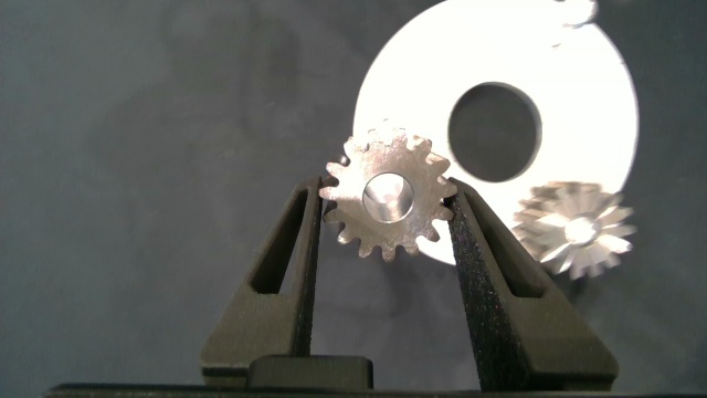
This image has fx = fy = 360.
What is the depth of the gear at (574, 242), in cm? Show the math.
True size ≈ 4.2 cm
Edges: (574, 182), (574, 278)
Apparent size = 278 − 182 = 96 px
Depth = focal length × true size / apparent size = 360 × 4.2 / 96 = 15.8 cm
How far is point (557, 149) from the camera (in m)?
0.179
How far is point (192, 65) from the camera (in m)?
0.184
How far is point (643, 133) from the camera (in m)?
0.182
